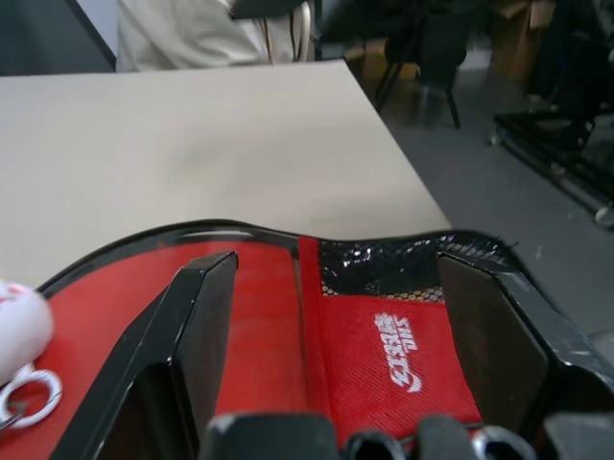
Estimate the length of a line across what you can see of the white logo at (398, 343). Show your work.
Real size: about 3.7 cm
Edge pixels: (389, 314), (413, 392)
Size in pixels = sqrt((413 - 389)^2 + (392 - 314)^2) = 82 px
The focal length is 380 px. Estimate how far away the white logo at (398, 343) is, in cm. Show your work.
Distance = focal length * real size / size in pixels = 380 * 3.7 / 82 = 17.1 cm
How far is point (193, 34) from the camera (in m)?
0.754
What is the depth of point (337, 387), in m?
0.152
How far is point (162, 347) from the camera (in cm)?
6.1
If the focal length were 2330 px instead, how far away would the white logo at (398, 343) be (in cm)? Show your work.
Distance = focal length * real size / size in pixels = 2330 * 3.7 / 82 = 105.1 cm
